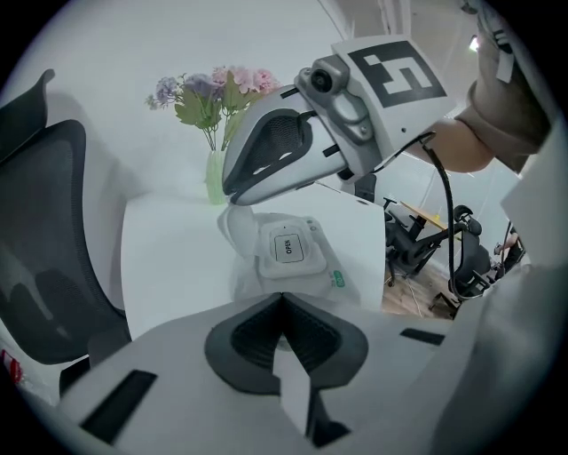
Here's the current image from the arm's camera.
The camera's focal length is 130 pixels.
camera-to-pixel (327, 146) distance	0.090 meters
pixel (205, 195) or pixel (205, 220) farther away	pixel (205, 195)
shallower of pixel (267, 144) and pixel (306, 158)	pixel (306, 158)
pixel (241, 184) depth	0.110 meters
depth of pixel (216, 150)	0.254 meters
